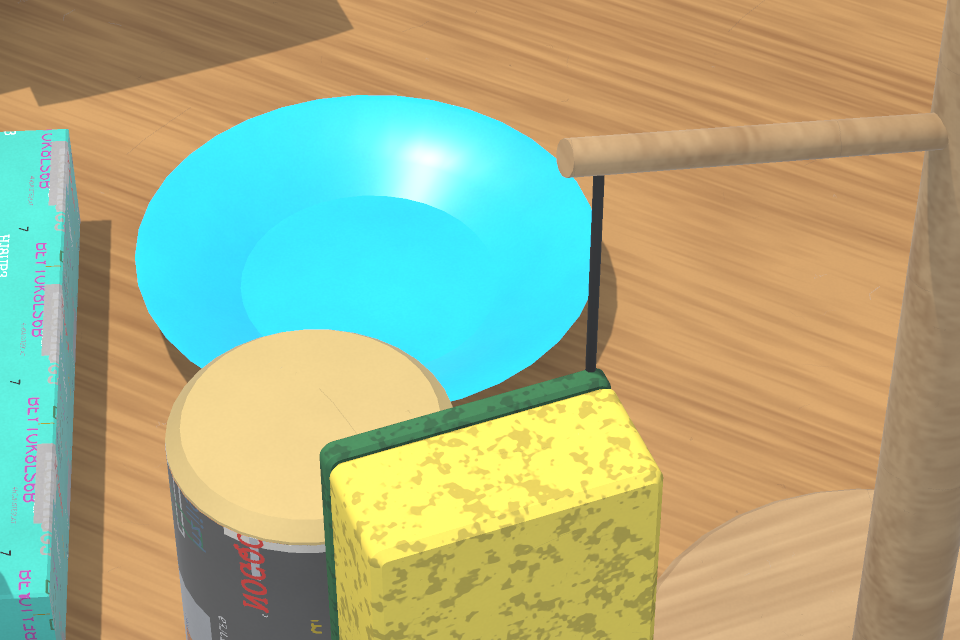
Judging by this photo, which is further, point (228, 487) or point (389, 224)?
point (389, 224)

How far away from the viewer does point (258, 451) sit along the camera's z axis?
2.357ft

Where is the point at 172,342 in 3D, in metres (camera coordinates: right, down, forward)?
(-0.093, 0.007, 0.872)

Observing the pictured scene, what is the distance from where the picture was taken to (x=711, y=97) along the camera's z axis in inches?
38.79

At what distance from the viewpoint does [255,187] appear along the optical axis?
3.071 feet

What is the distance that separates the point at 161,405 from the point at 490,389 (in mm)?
101

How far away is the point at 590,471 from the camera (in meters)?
0.631

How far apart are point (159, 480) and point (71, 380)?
45 mm

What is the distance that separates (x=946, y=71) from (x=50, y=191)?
0.351 metres

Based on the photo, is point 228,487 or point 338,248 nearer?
point 228,487

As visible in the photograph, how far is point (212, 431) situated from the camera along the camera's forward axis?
0.723 metres

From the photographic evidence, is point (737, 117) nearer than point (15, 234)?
No

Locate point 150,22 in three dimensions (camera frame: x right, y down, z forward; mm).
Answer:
(-116, -105, 1013)

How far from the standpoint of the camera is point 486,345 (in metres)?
0.887

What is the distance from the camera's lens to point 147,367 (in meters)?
0.893

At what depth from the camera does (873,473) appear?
0.862m

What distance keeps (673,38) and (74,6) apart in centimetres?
21.3

